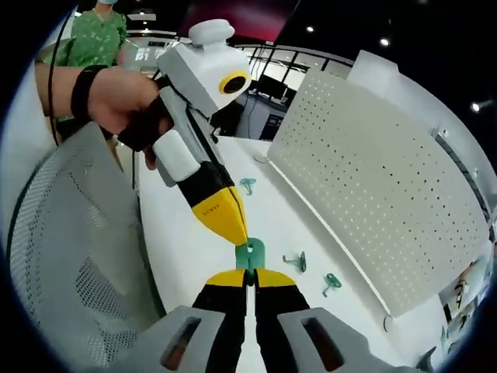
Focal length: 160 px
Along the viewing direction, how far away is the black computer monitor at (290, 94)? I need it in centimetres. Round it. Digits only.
346

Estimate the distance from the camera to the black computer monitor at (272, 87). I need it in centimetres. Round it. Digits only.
241

